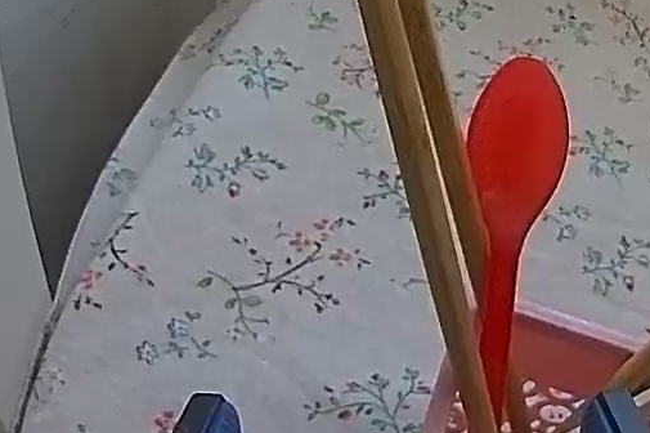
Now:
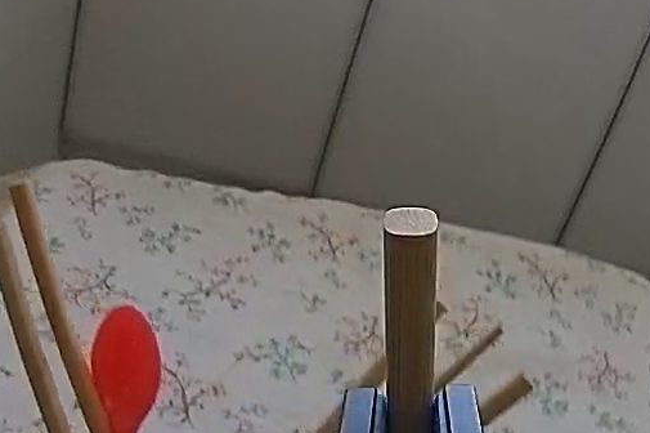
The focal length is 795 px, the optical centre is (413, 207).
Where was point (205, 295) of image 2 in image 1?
hidden
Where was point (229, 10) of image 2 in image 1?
out of view
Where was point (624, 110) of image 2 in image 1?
out of view
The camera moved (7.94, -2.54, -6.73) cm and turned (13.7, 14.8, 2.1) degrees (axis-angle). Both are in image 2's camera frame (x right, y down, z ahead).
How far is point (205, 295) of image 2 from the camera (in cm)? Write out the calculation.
Match in image 1: hidden, so can't triangulate
Depth: about 56.1 cm
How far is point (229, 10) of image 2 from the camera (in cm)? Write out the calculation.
Match in image 1: out of view, so can't triangulate
Depth: about 105.3 cm
